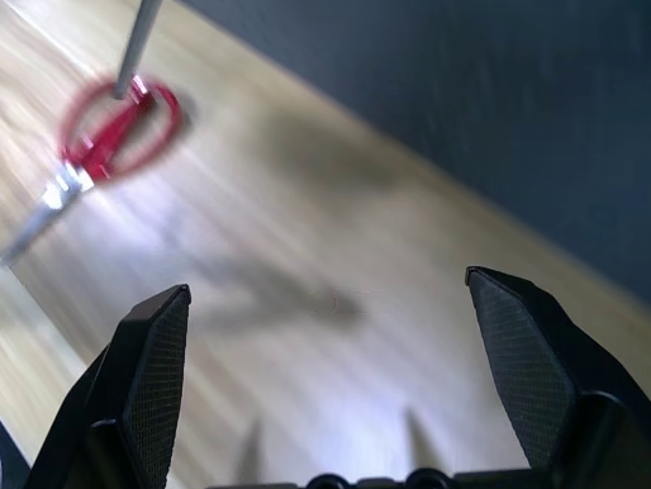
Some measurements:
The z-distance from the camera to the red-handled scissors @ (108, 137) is 36.2 centimeters.
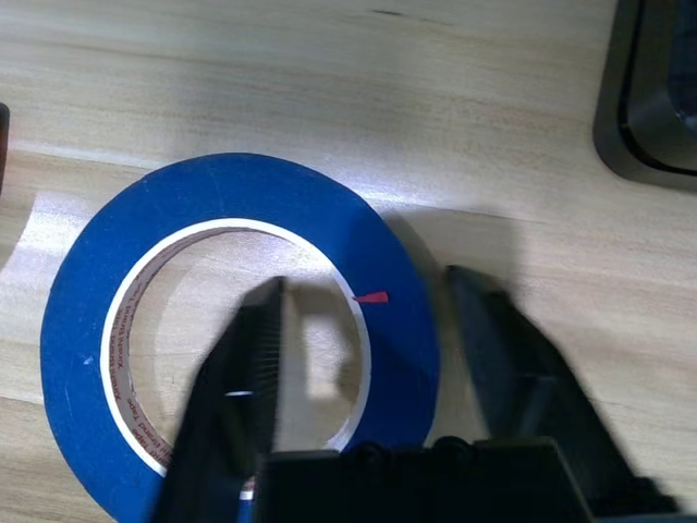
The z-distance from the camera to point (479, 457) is 6.5 centimeters.
